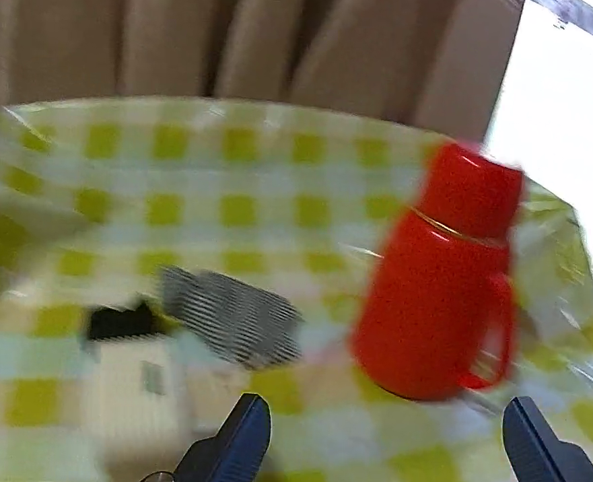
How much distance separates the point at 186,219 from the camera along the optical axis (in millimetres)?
590

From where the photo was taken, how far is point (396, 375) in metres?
0.348

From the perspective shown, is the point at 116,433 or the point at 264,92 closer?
the point at 116,433

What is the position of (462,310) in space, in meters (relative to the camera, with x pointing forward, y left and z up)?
(0.308, -0.131, -0.055)

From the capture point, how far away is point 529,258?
489mm

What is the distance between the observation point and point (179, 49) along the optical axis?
0.578m

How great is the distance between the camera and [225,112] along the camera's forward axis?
2.071 ft

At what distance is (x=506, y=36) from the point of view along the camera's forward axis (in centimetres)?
57.4

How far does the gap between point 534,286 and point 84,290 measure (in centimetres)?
56.5

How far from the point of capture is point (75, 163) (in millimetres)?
562

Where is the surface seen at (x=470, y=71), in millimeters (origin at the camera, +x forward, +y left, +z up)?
(640, -287, 306)

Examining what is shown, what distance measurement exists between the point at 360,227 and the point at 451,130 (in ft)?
0.910

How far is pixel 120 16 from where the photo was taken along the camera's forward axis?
54.2cm

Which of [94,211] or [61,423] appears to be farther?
[94,211]

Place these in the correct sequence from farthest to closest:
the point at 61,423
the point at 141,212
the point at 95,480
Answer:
the point at 141,212, the point at 61,423, the point at 95,480

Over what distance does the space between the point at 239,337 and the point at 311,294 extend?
0.132 meters

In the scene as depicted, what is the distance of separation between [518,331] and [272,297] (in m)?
0.316

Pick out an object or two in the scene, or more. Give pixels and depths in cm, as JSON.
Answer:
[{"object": "tall red flask", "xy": [439, 283], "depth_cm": 30.8}, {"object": "black scrap", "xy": [120, 324], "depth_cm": 36.4}]
